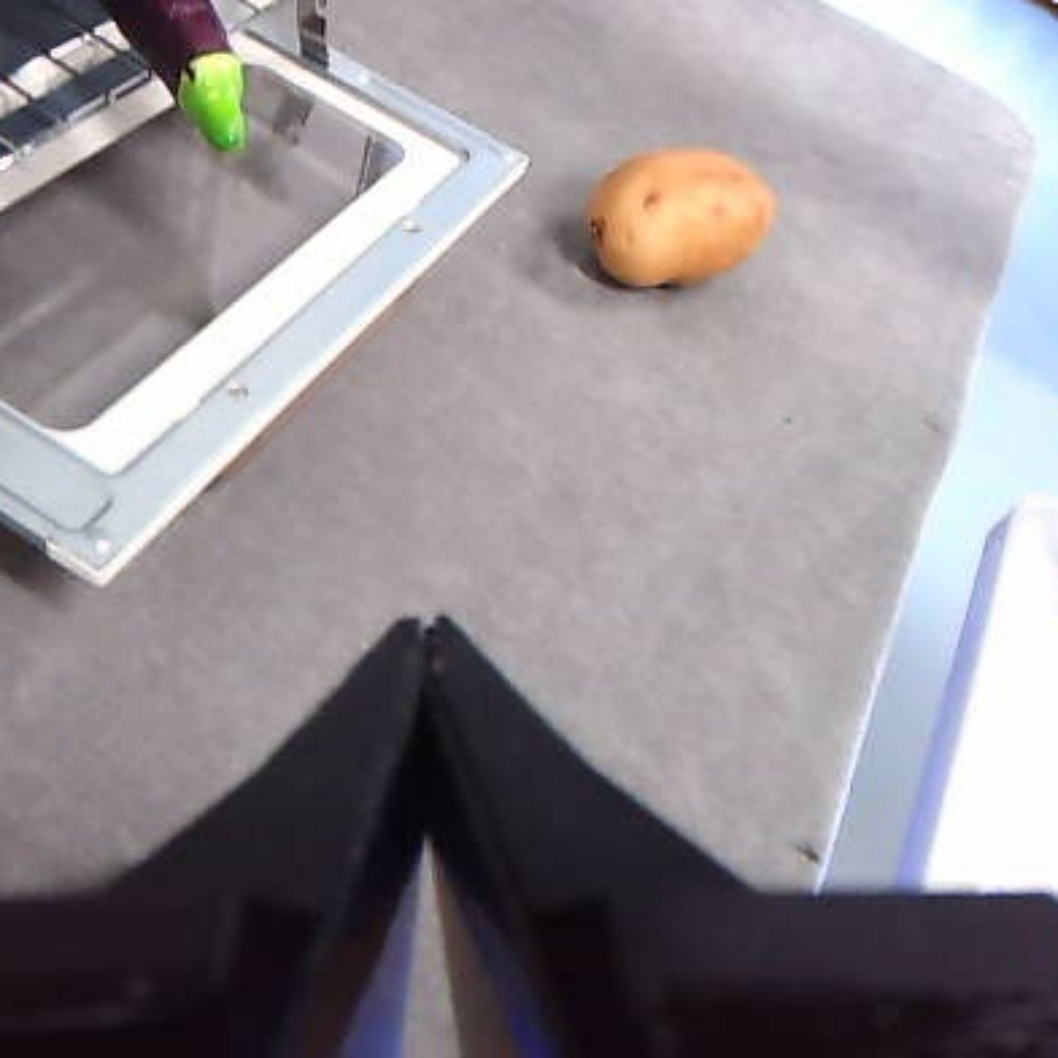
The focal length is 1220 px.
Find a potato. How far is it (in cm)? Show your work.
Position in the image: (676, 214)
Edge pixels: (589, 217), (773, 217)
Apparent size = 773 - 589 = 184 px
Physical size ≈ 8.7 cm
Distance = focal length * physical size / apparent size = 1220 * 8.7 / 184 = 57.7 cm
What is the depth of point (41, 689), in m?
0.370
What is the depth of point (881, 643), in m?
0.475
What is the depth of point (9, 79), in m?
0.473
